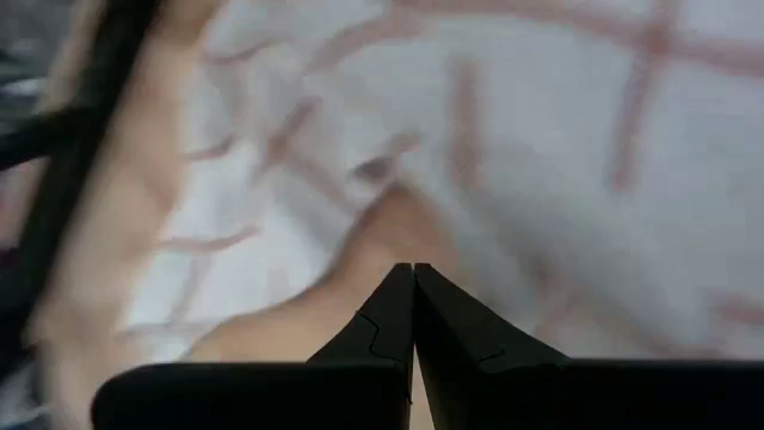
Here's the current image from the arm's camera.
finger alignment to the cloth at pixel (550,120): Right: 5 cm; up: 4 cm.
the cloth at pixel (550,120) camera depth: 15 cm.
